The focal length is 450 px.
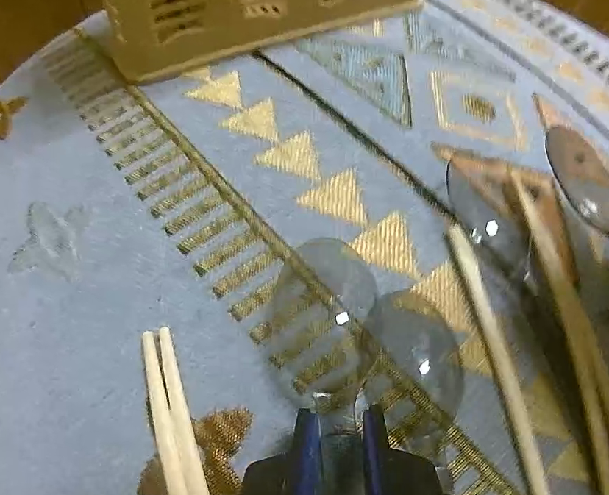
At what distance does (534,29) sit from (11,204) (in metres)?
0.332

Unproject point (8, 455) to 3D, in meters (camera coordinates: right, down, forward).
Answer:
(-0.107, 0.067, 0.122)

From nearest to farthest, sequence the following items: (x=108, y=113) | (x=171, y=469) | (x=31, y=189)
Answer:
(x=171, y=469)
(x=31, y=189)
(x=108, y=113)

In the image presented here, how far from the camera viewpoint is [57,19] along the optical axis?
356 mm

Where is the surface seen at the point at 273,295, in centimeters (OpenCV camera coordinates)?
(-1.1, 1.6, 15.6)

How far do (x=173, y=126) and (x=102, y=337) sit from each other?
0.325 ft

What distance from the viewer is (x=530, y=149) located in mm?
200

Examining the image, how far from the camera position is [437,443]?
5.20 inches

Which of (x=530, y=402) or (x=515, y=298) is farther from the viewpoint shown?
(x=515, y=298)

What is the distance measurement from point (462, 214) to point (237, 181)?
0.092 meters

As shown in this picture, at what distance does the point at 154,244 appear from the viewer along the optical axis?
6.46 inches

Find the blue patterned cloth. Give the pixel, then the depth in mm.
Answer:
(48, 281), 155 mm

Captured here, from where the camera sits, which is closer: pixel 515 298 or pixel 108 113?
pixel 515 298

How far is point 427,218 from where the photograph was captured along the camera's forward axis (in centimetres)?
17.5

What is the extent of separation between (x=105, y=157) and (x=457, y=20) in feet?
0.732

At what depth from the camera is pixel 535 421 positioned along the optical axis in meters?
0.136

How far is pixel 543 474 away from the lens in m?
0.123

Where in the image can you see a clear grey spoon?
(324, 312)

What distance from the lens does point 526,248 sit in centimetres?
17.1
